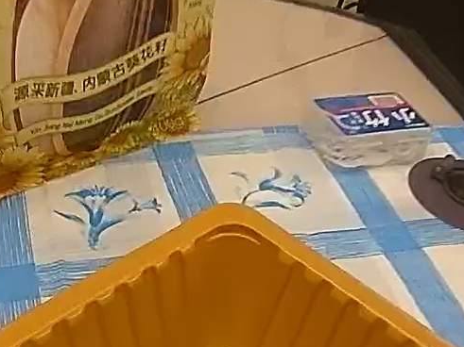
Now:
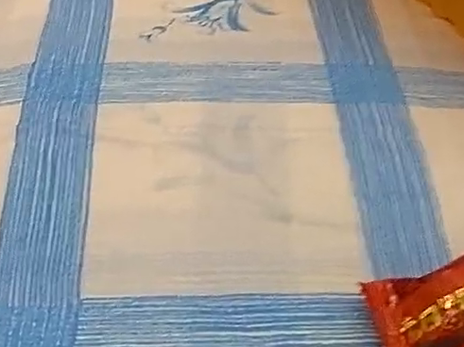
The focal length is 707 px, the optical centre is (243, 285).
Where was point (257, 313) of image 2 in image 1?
out of view
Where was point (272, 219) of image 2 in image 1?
out of view
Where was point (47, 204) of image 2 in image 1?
out of view
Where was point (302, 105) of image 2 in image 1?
out of view
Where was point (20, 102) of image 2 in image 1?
out of view
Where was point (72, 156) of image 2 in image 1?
out of view
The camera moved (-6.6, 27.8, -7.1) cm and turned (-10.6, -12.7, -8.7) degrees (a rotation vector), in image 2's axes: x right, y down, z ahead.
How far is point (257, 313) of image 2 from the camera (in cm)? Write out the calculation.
In image 1: out of view, so can't triangulate
Depth ≈ 21.0 cm
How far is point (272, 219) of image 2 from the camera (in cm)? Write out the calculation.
In image 1: out of view, so can't triangulate
Depth ≈ 23.0 cm
